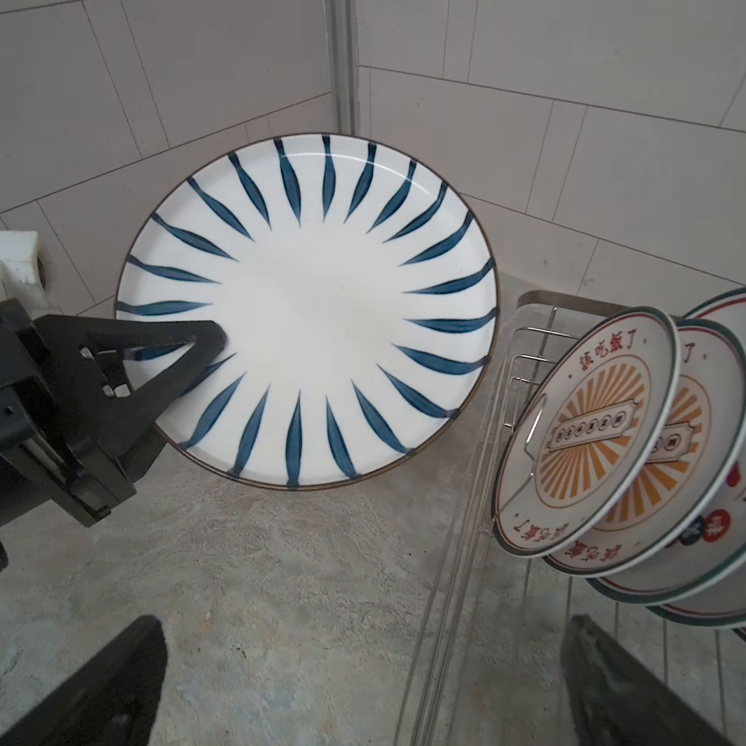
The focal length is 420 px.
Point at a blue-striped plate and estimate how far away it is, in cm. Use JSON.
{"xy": [313, 242], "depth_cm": 24.8}
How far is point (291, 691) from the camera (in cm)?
29.3
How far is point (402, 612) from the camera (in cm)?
32.2
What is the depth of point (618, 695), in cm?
7.1
